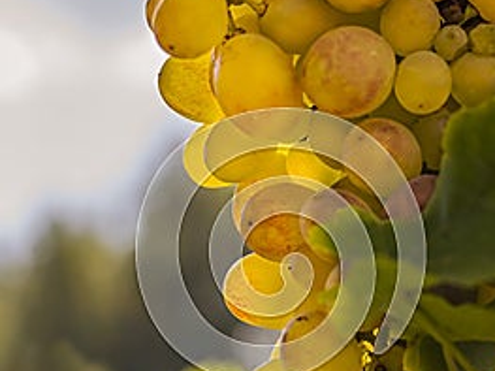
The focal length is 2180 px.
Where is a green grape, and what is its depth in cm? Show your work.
Location: (349, 70)
Opposite edges: (303, 87), (394, 55)
Span in the image = sqrt((394 - 303)**2 + (87 - 55)**2) = 96 px
Actual span ~ 1.9 cm
Distance = focal length * actual span / span in the image = 2180 * 1.9 / 96 = 43.1 cm
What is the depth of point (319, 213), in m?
0.412
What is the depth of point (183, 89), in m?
0.467
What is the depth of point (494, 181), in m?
0.384
